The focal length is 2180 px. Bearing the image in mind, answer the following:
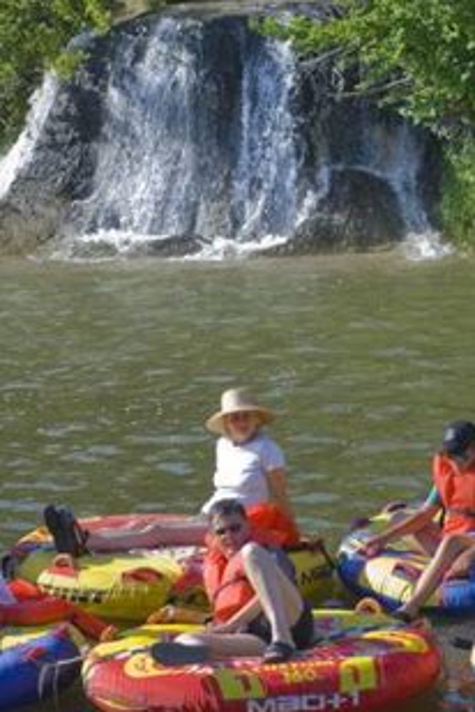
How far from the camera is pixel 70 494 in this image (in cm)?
1542

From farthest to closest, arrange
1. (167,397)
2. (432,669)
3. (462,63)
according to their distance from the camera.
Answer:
(462,63), (167,397), (432,669)

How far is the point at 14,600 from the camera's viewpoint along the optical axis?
11.7 metres

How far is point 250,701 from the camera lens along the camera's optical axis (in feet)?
34.4

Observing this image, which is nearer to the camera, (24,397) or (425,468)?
(425,468)

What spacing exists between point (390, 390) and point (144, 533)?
5.90 metres

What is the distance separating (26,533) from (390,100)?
1462cm

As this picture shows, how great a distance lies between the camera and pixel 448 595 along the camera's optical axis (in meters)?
12.3

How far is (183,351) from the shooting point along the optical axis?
68.0ft

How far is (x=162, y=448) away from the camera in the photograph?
1672cm

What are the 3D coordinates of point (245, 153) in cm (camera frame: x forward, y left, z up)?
(2906, -11, 270)

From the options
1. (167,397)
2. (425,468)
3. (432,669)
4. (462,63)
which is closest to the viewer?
(432,669)

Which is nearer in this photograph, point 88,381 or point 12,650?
point 12,650

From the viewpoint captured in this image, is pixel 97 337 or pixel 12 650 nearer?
pixel 12 650

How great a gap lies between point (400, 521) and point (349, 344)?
8.04 meters

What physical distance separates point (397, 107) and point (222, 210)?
270cm

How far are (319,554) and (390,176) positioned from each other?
52.8ft

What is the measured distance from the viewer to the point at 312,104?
28.7 meters

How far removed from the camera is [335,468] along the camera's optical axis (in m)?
15.9

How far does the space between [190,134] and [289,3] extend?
223cm

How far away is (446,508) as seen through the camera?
1280 centimetres

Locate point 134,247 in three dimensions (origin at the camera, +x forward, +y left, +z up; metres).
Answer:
(28.41, 1.34, 1.41)

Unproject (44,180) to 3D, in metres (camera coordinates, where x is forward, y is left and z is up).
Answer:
(30.00, 2.65, 2.41)
